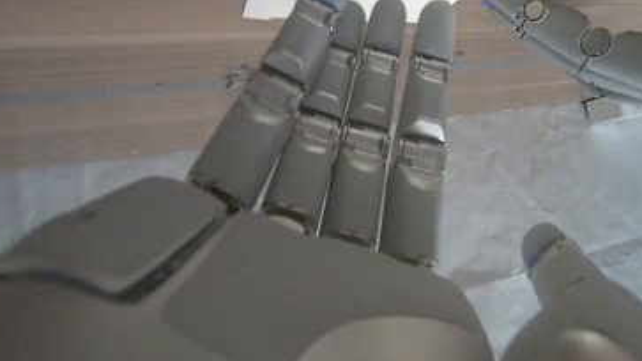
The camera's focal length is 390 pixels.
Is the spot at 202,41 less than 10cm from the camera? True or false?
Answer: False.
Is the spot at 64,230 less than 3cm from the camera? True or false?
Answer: False.
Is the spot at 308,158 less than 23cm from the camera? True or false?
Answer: True.
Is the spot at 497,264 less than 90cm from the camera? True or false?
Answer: True.
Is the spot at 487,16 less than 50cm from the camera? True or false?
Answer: True.
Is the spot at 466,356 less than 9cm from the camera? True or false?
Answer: True.
